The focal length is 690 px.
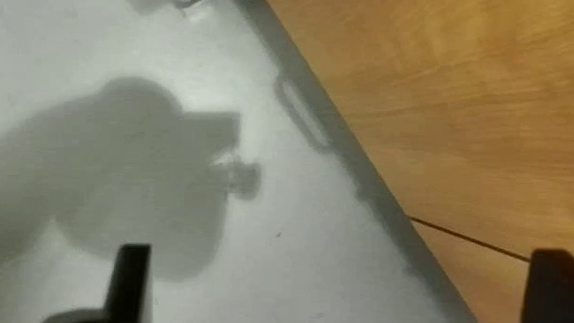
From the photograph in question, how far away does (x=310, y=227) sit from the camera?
0.979m

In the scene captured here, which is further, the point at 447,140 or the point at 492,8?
the point at 447,140

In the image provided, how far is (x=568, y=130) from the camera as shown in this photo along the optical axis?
1.253 feet

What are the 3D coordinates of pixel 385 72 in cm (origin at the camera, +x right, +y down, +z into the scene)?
(8.1, -7.4, 59.5)

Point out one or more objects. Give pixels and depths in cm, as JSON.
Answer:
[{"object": "cabinet door", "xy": [554, 95], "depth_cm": 37.3}]

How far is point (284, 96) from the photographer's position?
3.156ft

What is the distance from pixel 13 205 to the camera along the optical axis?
907 millimetres

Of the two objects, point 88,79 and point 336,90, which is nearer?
point 336,90

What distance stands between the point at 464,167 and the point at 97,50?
556 mm

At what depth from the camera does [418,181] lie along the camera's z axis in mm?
697

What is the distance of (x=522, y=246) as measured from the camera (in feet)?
1.781

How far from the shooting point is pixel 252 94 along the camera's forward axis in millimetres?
954

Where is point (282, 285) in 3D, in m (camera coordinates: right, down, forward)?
(-0.007, 0.177, 0.978)

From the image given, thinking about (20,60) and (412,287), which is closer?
(20,60)

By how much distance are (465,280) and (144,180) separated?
0.436 metres

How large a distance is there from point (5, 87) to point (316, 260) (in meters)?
0.491

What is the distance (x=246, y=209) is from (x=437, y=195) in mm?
353

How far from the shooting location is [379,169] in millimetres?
816
